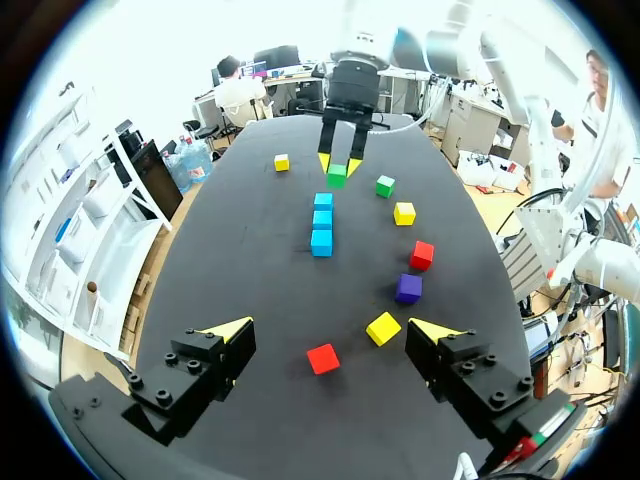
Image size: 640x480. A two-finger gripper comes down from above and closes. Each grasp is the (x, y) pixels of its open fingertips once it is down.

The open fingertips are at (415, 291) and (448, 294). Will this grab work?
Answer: No

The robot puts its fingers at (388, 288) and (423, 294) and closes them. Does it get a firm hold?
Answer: Yes

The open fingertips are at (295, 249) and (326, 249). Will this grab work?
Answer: No

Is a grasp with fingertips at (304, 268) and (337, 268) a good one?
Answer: No

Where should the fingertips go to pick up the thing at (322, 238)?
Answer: [[306, 246], [337, 246]]

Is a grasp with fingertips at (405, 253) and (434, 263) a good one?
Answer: Yes

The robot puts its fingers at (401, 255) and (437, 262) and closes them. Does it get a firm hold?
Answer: Yes

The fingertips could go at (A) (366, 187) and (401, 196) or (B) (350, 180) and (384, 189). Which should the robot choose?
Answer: A

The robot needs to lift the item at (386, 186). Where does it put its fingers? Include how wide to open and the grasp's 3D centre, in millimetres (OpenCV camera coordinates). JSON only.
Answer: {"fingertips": [[373, 186], [396, 194]], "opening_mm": 53, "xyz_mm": [114, -113, 417]}

